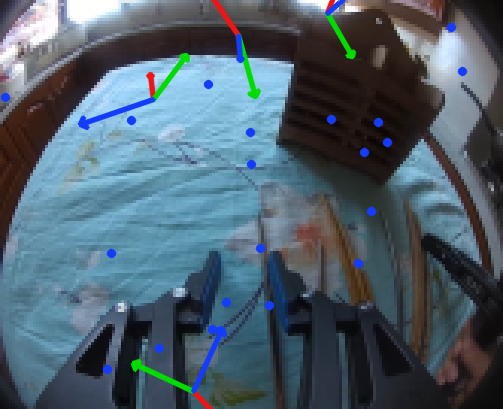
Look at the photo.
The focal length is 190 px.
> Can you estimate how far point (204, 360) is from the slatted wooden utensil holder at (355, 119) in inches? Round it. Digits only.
9
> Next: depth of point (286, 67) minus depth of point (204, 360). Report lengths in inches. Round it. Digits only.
10
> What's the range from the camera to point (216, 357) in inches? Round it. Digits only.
4
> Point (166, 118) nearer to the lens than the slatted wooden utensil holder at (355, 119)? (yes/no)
no
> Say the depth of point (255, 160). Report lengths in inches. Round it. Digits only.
7
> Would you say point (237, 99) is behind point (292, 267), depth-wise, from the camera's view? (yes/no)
yes
